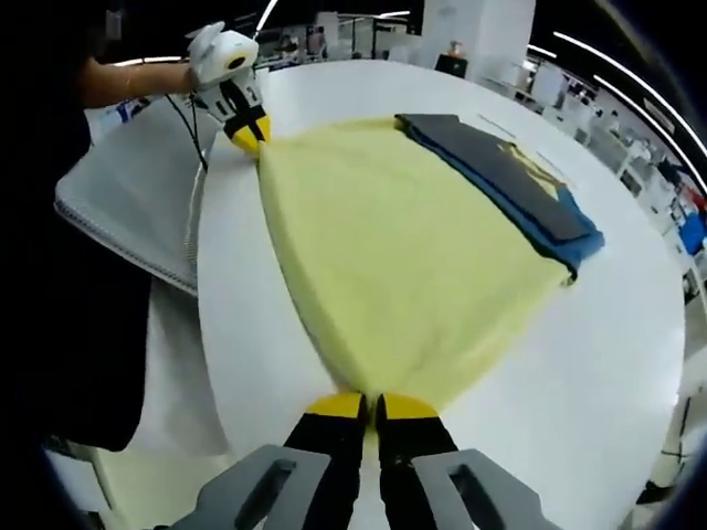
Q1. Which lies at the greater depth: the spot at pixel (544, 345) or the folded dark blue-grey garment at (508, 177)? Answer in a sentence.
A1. As for the spot at pixel (544, 345) and the folded dark blue-grey garment at (508, 177), the farther away is the folded dark blue-grey garment at (508, 177).

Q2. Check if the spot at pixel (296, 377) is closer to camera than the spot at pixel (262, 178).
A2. Yes.

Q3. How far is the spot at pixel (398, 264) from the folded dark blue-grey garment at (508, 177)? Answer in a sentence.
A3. The Euclidean distance from the spot at pixel (398, 264) to the folded dark blue-grey garment at (508, 177) measures 21.5 centimetres.

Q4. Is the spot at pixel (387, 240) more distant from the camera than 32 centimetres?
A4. No.

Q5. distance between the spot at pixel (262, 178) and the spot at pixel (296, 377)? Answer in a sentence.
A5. The spot at pixel (262, 178) and the spot at pixel (296, 377) are 21.6 centimetres apart.

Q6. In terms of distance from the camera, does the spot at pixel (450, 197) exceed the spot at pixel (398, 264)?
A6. Yes.

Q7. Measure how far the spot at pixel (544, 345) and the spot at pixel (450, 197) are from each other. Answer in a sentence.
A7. The vector from the spot at pixel (544, 345) to the spot at pixel (450, 197) has a length of 16.3 centimetres.

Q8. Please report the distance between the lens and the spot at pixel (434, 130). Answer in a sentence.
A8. Relative to the camera, the spot at pixel (434, 130) sits at a depth of 28.6 centimetres.

